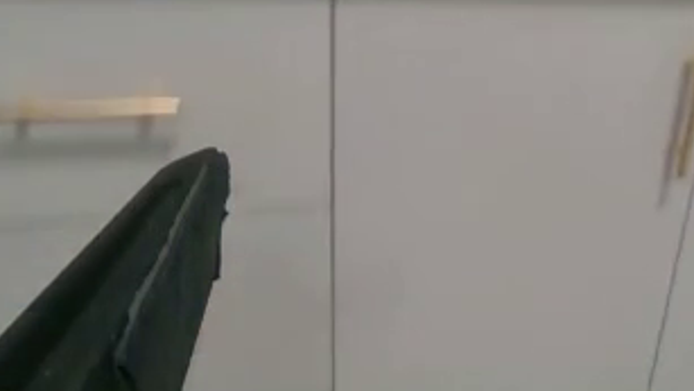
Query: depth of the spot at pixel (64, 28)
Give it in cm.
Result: The camera is 63.9 cm from the spot at pixel (64, 28).
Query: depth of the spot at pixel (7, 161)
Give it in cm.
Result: The camera is 67.9 cm from the spot at pixel (7, 161).
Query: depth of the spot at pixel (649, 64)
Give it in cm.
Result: The camera is 76.1 cm from the spot at pixel (649, 64).
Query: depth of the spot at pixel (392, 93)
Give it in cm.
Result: The camera is 72.4 cm from the spot at pixel (392, 93).
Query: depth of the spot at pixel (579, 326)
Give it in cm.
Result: The camera is 91.8 cm from the spot at pixel (579, 326).
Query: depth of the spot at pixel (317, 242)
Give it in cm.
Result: The camera is 78.4 cm from the spot at pixel (317, 242).
